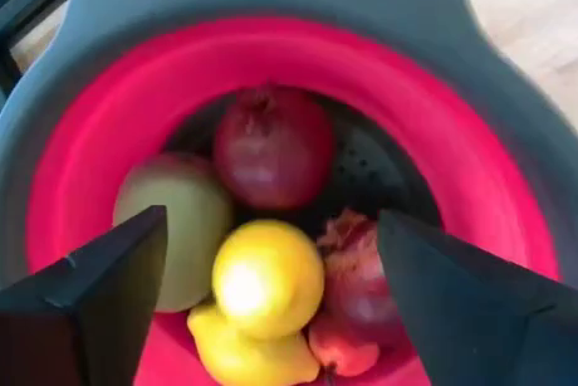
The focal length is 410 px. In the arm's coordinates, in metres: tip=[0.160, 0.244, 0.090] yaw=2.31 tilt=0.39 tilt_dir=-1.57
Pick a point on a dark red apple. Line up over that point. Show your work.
Dark red apple: at (272, 148)
Where the gripper would land: (300, 204)
Gap right in the picture ~ -0.009 m
Gap up in the picture ~ 0.020 m
Picture right, in the arm's axes = (cos(yaw), sin(yaw)) = (cos(2.31), sin(2.31)) = (-0.674, 0.739)
Picture up, in the arm's axes = (-sin(yaw), cos(yaw)) = (-0.739, -0.674)
Move = gap right * picture right + gap up * picture up = -0.009 * (-0.674, 0.739) + 0.020 * (-0.739, -0.674) = (-0.009, -0.020) m
Goal = tip + move = (0.160, 0.244) + (-0.009, -0.020) = (0.151, 0.224) m
Length of the move = sqrt((-0.009)**2 + (-0.020)**2) = 0.022 m
Lined up before moving (within 0.02 m)? 0.022 >= 0.02, so no
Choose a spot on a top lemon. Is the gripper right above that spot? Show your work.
Top lemon: at (268, 279)
Where the gripper would land: (300, 204)
Gap right in the picture ~ -0.008 m
Gap up in the picture ~ -0.024 m
Picture right, in the arm's axes = (cos(yaw), sin(yaw)) = (cos(2.31), sin(2.31)) = (-0.674, 0.739)
Picture up, in the arm's axes = (-sin(yaw), cos(yaw)) = (-0.739, -0.674)
Move = gap right * picture right + gap up * picture up = -0.008 * (-0.674, 0.739) + (-0.024) * (-0.739, -0.674) = (0.023, 0.010) m
Goal = tip + move = (0.160, 0.244) + (0.023, 0.010) = (0.183, 0.254) m
Length of the move = sqrt(0.023**2 + 0.010**2) = 0.025 m
Lined up (within 0.02 m)? 0.025 >= 0.02, so no
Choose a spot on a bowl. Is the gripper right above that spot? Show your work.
Bowl: at (60, 160)
Where the gripper would land: (300, 204)
Gap right in the picture ~ -0.090 m
Gap up in the picture ~ 0.016 m
Picture right, in the arm's axes = (cos(yaw), sin(yaw)) = (cos(2.31), sin(2.31)) = (-0.674, 0.739)
Picture up, in the arm's axes = (-sin(yaw), cos(yaw)) = (-0.739, -0.674)
Move = gap right * picture right + gap up * picture up = -0.090 * (-0.674, 0.739) + 0.016 * (-0.739, -0.674) = (0.049, -0.077) m
Goal = tip + move = (0.160, 0.244) + (0.049, -0.077) = (0.209, 0.167) m
Length of the move = sqrt(0.049**2 + (-0.077)**2) = 0.091 m
Lined up (within 0.02 m)? 0.091 >= 0.02, so no
